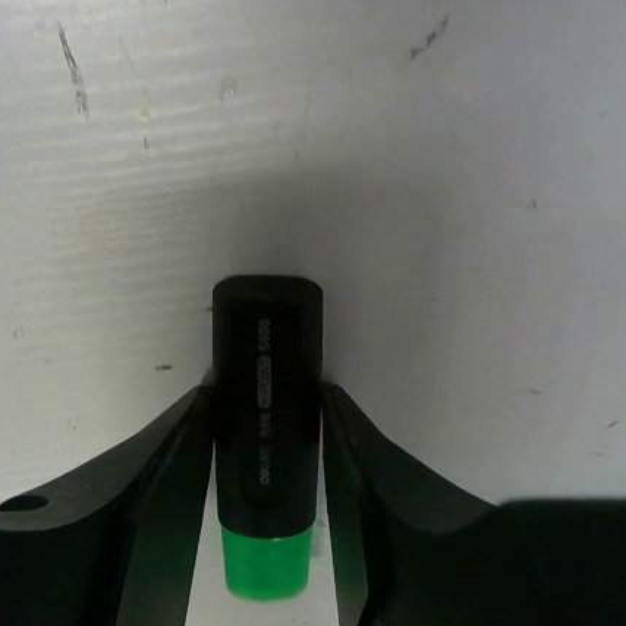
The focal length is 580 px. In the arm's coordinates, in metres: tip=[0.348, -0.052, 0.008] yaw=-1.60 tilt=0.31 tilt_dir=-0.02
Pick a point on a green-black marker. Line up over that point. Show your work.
Green-black marker: at (267, 398)
Where the gripper would land: (267, 398)
Gap right in the image: about 0.001 m
Gap up in the image: about 0.010 m
Image right, in the arm's axes = (cos(yaw), sin(yaw)) = (cos(-1.60), sin(-1.60)) = (-0.029, -1.000)
Image up, in the arm's axes = (-sin(yaw), cos(yaw)) = (1.000, -0.029)
Move = gap right * image right + gap up * image up = 0.001 * (-0.029, -1.000) + 0.010 * (1.000, -0.029) = (0.010, -0.001) m
Goal = tip + move = (0.348, -0.052) + (0.010, -0.001) = (0.358, -0.053) m
Length of the move = sqrt(0.010^2 + (-0.001)^2) = 0.010 m
Already lined up (within 0.02 m)? 0.010 < 0.02, so yes
